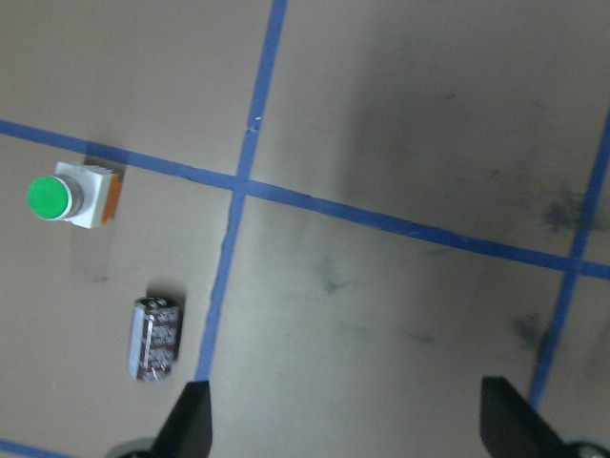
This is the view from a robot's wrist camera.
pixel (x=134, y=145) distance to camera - 320 millimeters.
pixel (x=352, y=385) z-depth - 339 millimeters.
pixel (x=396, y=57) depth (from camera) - 310 millimeters.
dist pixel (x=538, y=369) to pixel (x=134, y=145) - 345 millimeters.
